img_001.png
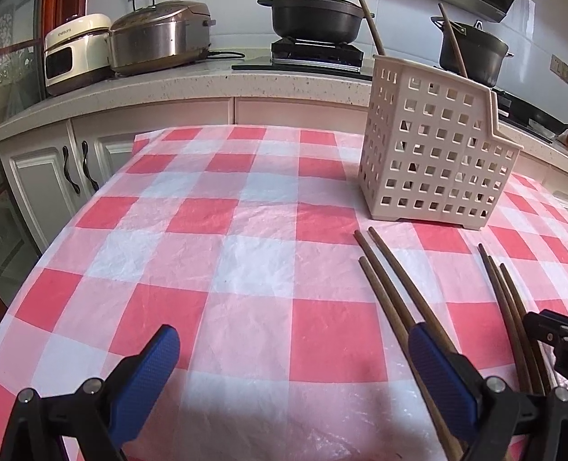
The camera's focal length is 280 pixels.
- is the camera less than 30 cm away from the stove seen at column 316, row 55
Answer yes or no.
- No.
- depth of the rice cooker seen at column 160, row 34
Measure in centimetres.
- 51.1 cm.
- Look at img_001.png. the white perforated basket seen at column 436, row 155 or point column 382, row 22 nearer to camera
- The white perforated basket seen at column 436, row 155.
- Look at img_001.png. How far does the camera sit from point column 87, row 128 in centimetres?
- 45.9 cm.
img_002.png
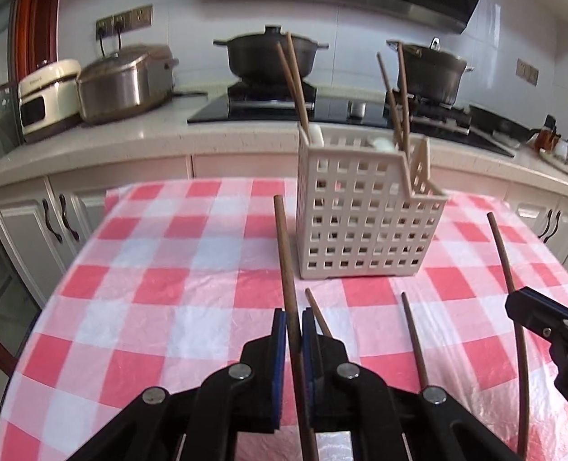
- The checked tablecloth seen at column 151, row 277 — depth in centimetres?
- 29.0 cm.
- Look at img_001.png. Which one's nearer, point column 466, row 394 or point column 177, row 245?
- Point column 466, row 394.
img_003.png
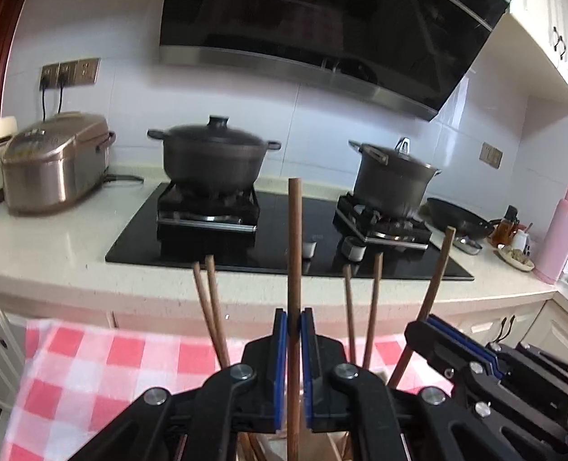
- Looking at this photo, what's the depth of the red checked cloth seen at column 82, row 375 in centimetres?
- 27.7 cm.
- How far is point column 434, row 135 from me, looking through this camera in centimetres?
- 96.4 cm.
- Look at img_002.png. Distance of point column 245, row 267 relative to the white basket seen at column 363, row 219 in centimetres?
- 14.1 cm.
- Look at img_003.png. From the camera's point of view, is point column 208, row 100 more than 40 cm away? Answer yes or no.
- Yes.
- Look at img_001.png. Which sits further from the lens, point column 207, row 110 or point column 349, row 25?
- Point column 349, row 25.
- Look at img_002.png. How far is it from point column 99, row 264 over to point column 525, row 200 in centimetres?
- 94.7 cm.
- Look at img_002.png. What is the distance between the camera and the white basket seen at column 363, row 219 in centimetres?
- 25.1 cm.
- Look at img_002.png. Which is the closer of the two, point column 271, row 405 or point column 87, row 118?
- Point column 271, row 405.
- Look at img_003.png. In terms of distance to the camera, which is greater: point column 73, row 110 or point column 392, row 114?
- Point column 392, row 114.
